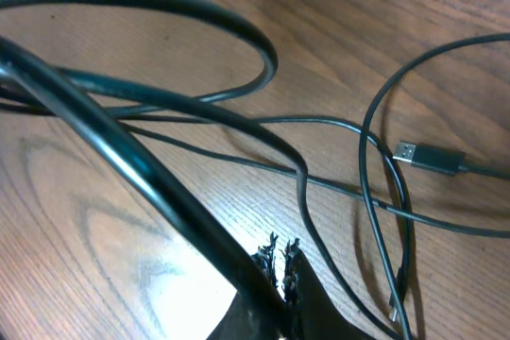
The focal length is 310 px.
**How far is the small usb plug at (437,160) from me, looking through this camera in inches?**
7.8 inches

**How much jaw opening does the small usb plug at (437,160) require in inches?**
0.6 inches

